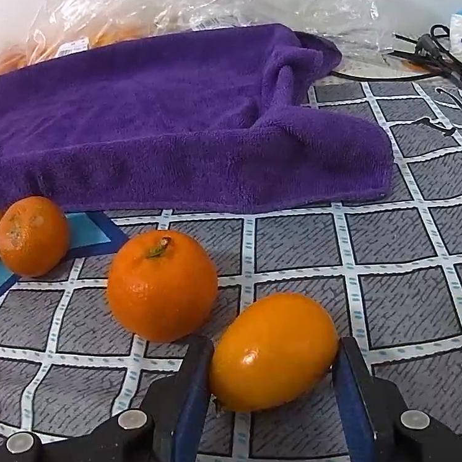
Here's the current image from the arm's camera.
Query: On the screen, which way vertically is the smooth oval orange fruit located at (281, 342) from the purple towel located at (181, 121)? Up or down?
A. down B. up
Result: A. down
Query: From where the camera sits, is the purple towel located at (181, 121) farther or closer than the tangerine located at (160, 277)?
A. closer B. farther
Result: B. farther
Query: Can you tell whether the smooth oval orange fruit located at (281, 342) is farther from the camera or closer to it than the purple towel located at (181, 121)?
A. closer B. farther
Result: A. closer
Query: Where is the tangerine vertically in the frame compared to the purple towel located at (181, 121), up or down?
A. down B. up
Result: A. down
